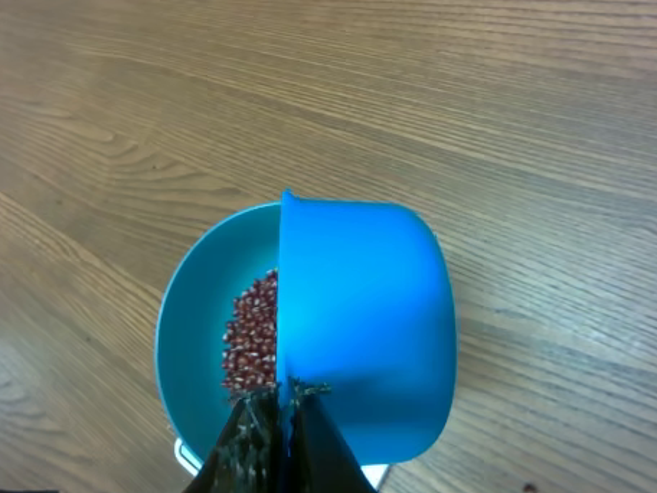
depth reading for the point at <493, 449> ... 313 millimeters
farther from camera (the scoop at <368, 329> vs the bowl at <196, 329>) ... the bowl
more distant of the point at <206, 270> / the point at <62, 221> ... the point at <62, 221>
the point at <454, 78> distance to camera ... 380 millimeters
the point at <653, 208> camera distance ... 315 millimeters
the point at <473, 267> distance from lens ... 342 millimeters
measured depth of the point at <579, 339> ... 311 millimeters
